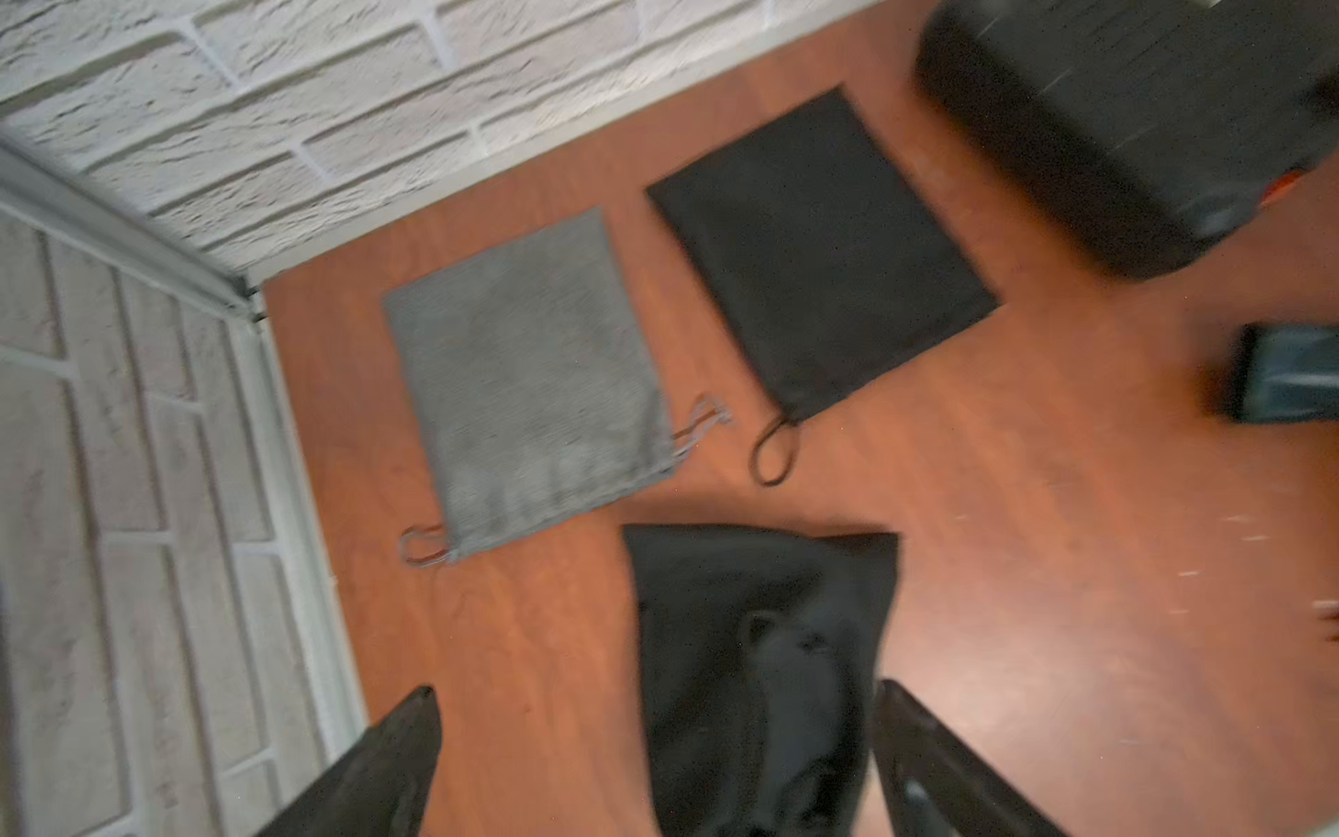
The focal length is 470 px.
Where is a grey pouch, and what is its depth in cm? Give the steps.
Pixel: (532, 381)
Opposite edges: (473, 257), (576, 514)
Size in pixels = sqrt((576 - 473)**2 + (514 - 257)**2) = 277 px
True size ~ 24.1 cm
Depth = focal length * true size / size in pixels = 470 * 24.1 / 277 = 40.9 cm
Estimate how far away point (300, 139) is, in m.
0.392
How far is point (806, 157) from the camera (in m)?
0.412
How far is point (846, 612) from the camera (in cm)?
29.0
